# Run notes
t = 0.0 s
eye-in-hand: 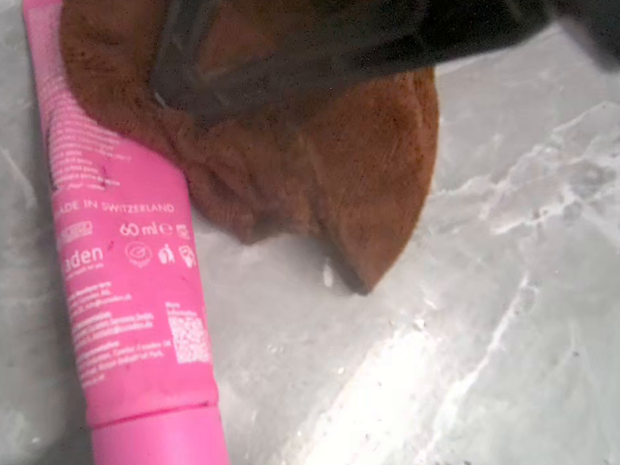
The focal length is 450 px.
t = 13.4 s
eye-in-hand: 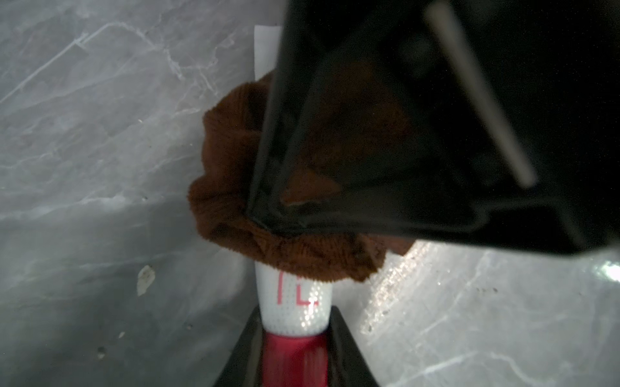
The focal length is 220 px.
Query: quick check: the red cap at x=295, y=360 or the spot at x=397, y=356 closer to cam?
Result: The red cap at x=295, y=360
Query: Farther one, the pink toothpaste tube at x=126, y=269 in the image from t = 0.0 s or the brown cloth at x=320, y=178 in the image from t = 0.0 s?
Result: The brown cloth
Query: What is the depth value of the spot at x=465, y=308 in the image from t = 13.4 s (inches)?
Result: About 4.1 in
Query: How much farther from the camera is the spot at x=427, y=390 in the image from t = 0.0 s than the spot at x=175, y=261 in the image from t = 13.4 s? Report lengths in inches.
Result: 1.2 in
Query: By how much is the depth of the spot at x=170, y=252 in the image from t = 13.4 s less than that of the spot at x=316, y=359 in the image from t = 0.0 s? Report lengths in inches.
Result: 0.8 in
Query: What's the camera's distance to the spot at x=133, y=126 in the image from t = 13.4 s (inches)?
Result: About 4.7 in
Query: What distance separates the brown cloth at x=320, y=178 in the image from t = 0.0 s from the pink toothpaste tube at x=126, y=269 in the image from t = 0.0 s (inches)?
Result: About 2.3 in
